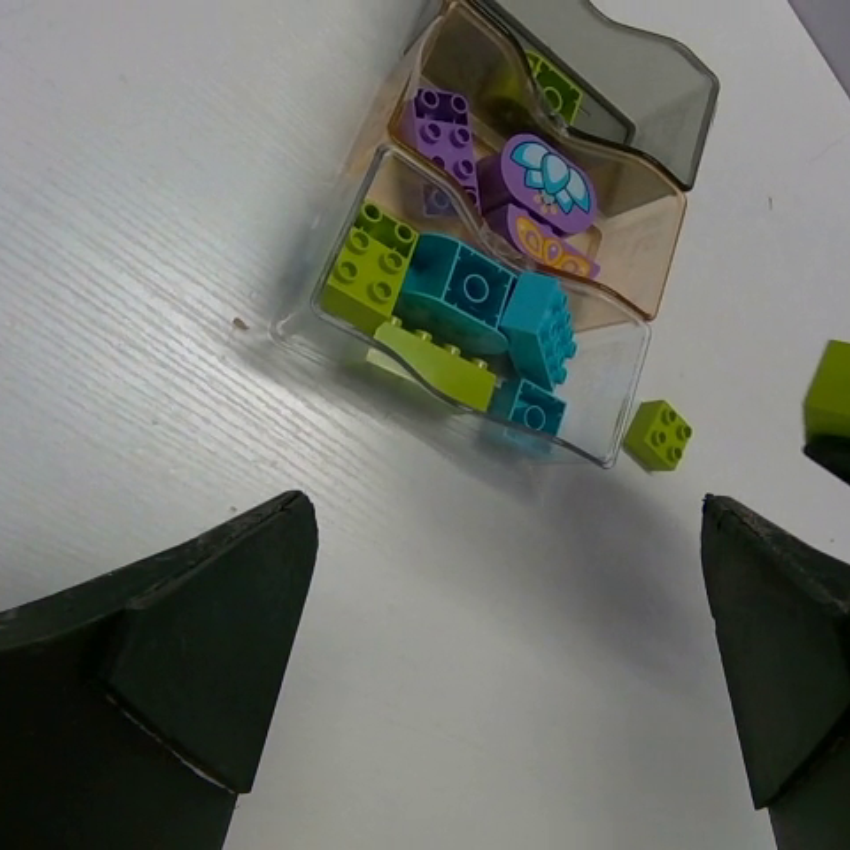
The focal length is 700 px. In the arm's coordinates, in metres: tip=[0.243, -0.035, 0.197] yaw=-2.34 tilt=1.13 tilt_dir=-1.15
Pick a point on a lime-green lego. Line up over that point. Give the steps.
Lime-green lego: pixel (845, 399)
Spot straight below the gripper: (247, 510)
Gap right in the image ≈ 0.160 m
Gap up in the image ≈ 0.041 m
Image right, in the arm's axes = (cos(yaw), sin(yaw)) = (cos(-2.34), sin(-2.34)) = (-0.696, -0.718)
Image up, in the arm's axes = (-sin(yaw), cos(yaw)) = (0.718, -0.696)
Move = gap right × image right + gap up × image up = 0.160 × (-0.696, -0.718) + 0.041 × (0.718, -0.696) = (-0.082, -0.143) m
Target = tip + move = (0.243, -0.035) + (-0.082, -0.143) = (0.161, -0.178) m
Length of the move = √((-0.082)² + (-0.143)²) = 0.165 m
Lined up already (within 0.02 m)? 0.165 ≥ 0.02, so no
